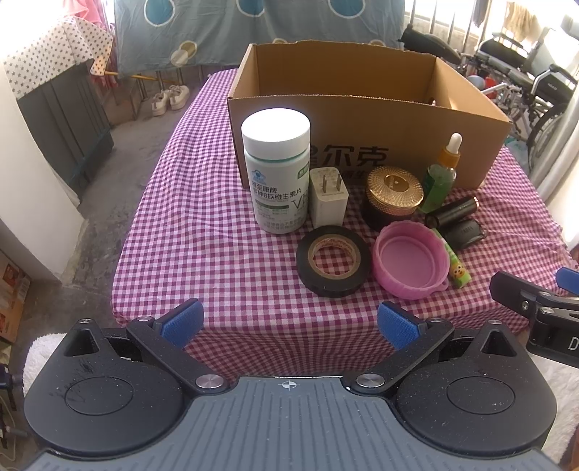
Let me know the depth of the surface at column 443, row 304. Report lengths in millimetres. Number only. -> 219
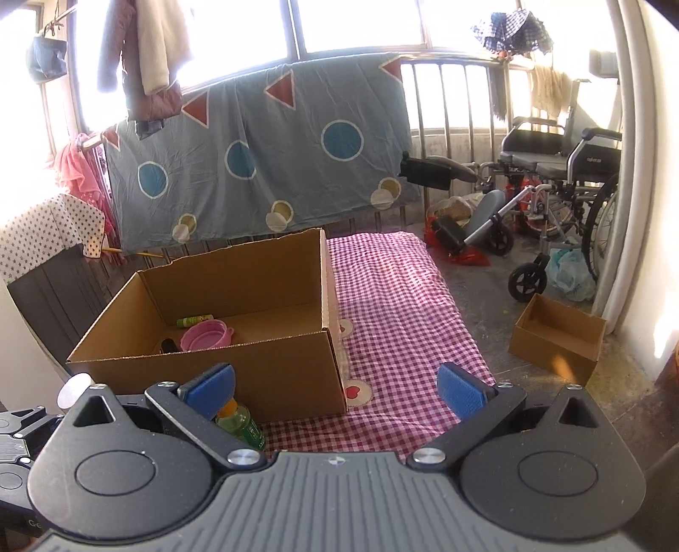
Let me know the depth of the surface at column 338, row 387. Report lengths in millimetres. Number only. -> 267
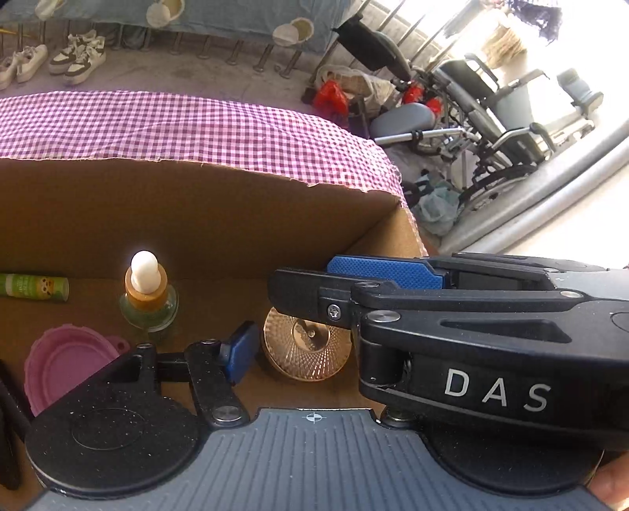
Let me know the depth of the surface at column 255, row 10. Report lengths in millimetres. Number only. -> 858
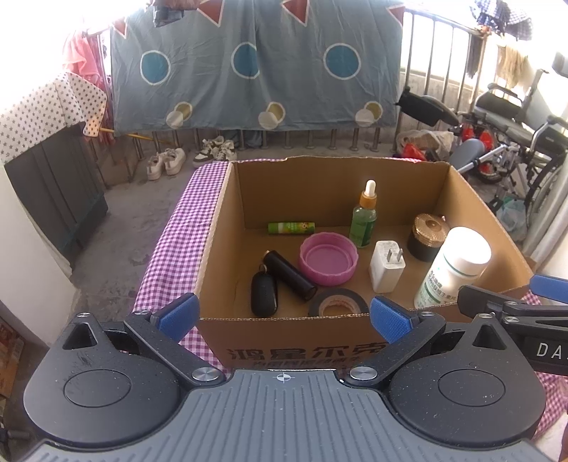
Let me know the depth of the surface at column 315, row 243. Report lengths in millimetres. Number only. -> 322
